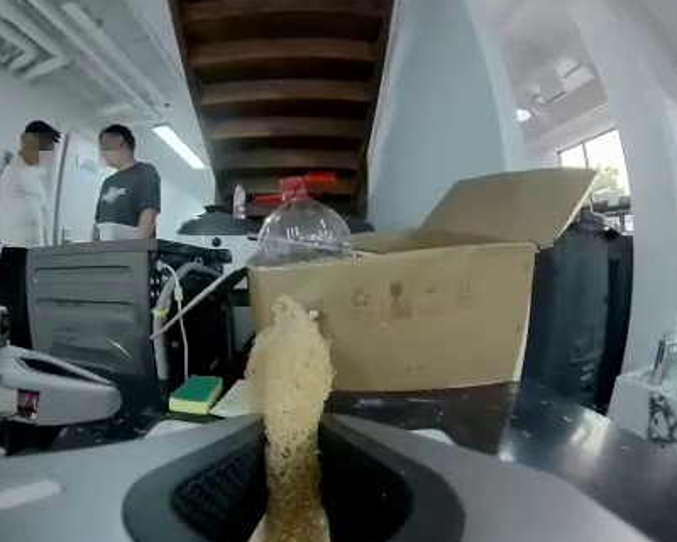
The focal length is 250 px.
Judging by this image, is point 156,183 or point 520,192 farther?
point 156,183

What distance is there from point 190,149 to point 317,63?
7.164 ft

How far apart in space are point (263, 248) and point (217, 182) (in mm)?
1868

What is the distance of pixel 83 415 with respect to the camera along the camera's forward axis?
4.48 inches

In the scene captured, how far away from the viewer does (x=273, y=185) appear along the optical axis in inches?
83.72

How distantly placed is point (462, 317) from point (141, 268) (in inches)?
27.70

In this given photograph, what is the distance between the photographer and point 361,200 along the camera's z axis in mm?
2350

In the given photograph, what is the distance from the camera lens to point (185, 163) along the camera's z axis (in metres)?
3.117

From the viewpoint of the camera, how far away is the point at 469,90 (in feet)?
2.655

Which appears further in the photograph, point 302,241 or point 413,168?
point 413,168

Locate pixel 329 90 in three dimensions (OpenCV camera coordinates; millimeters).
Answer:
(-30, -1186, 1513)

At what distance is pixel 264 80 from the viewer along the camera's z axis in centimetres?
146.9

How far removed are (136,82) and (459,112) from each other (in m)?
2.456

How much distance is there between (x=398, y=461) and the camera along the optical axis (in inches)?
2.55

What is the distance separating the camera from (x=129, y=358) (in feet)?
1.650

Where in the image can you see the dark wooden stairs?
(280, 31)

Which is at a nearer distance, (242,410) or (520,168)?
(242,410)

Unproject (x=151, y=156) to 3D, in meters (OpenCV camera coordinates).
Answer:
(-2.337, -1.528, 2.630)
